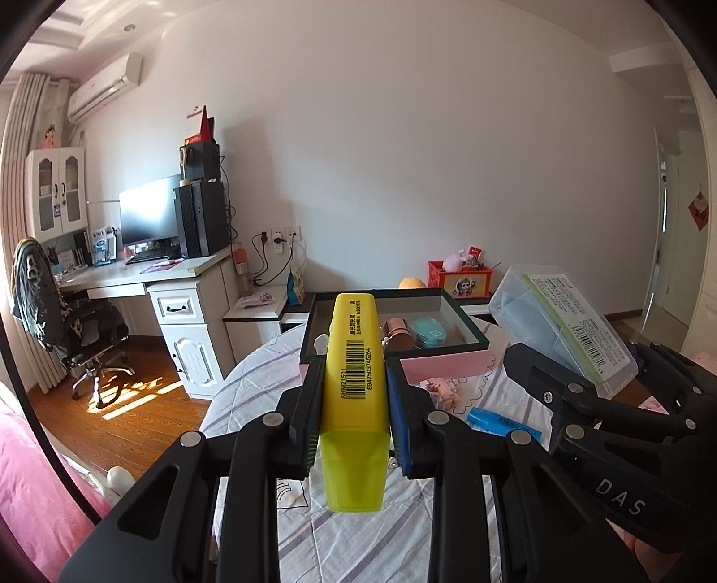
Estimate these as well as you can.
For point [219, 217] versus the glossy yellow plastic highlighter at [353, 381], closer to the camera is the glossy yellow plastic highlighter at [353, 381].
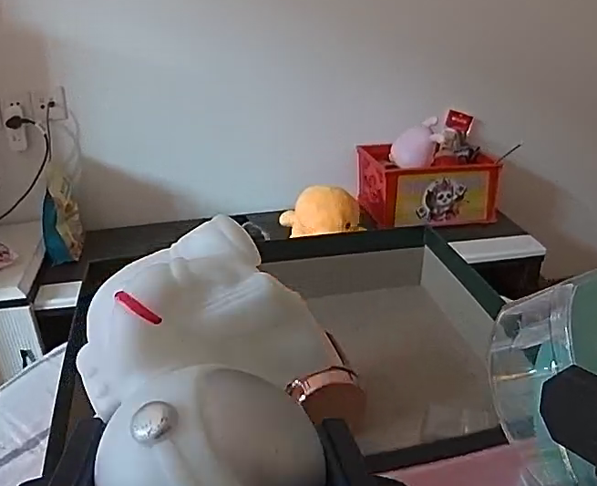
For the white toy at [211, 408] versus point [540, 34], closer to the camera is the white toy at [211, 408].
